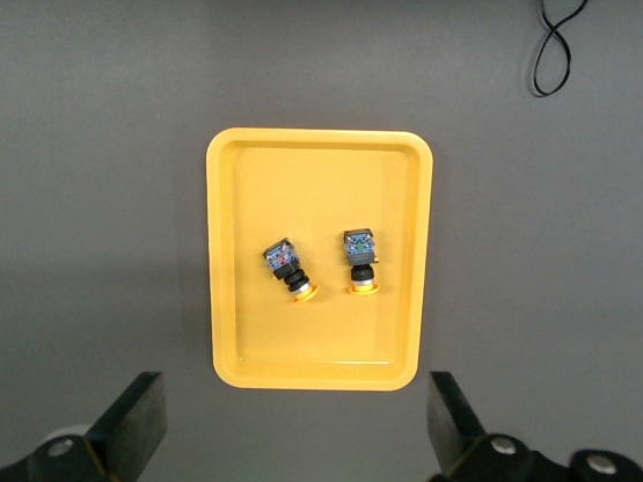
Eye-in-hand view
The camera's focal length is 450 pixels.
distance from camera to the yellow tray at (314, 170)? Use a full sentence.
The camera is separated from the yellow tray at (314, 170) by 0.552 m.
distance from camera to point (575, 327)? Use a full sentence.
The camera is separated from point (575, 327) by 0.602 m.
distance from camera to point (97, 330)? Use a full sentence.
The camera is separated from point (97, 330) by 0.605 m.
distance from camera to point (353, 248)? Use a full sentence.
The camera is separated from point (353, 248) by 0.546 m.
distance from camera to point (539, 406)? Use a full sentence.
The camera is separated from point (539, 406) by 0.631 m.
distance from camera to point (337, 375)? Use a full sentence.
The camera is separated from point (337, 375) by 0.602 m.
